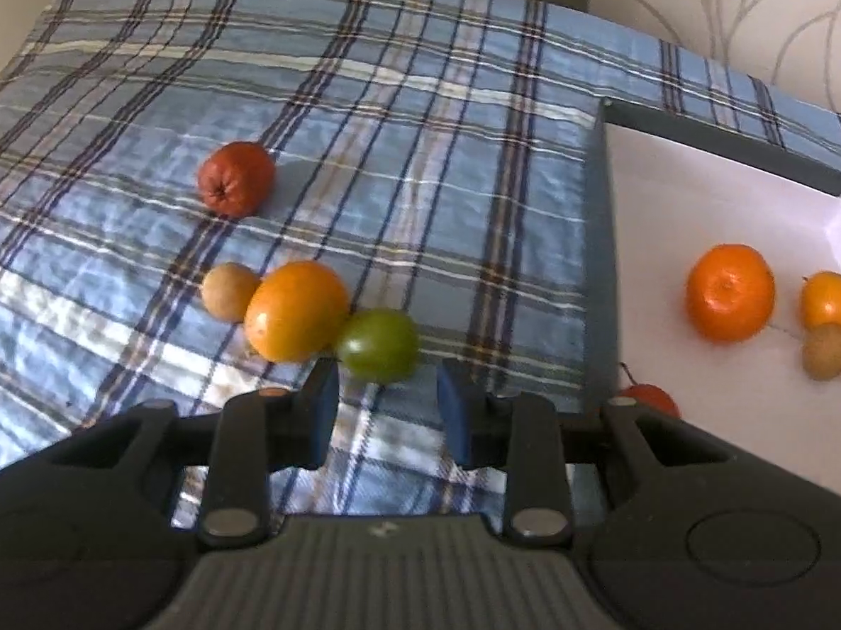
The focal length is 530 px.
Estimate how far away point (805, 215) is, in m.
0.23
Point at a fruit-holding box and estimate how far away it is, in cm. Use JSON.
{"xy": [675, 188], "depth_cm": 23.8}
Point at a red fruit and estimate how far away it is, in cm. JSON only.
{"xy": [237, 176], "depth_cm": 21.9}
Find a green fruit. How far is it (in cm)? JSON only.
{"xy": [376, 345], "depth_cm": 16.9}
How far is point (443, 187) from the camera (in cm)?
24.8
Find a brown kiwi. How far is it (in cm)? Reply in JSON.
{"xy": [230, 284], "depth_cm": 18.6}
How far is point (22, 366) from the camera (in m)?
0.17
